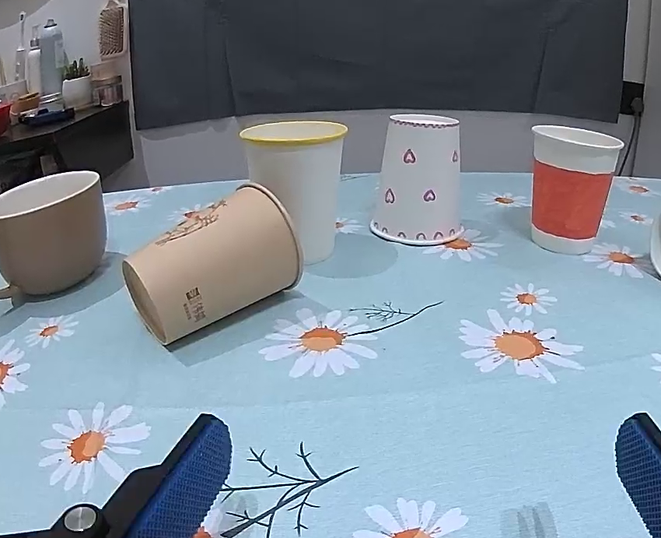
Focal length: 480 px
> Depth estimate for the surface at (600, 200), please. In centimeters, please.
The range from the camera to the surface at (600, 200) is 31.3 cm.
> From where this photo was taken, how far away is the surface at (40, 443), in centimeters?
The surface at (40, 443) has a depth from the camera of 18.2 cm.
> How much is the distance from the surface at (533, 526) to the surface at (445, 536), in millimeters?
The actual distance between the surface at (533, 526) and the surface at (445, 536) is close to 32 mm.
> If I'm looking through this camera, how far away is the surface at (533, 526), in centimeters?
The surface at (533, 526) lies at roughly 13.9 cm from the camera.
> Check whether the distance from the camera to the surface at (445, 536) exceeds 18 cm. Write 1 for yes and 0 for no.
0
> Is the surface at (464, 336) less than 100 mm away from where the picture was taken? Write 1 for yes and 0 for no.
0
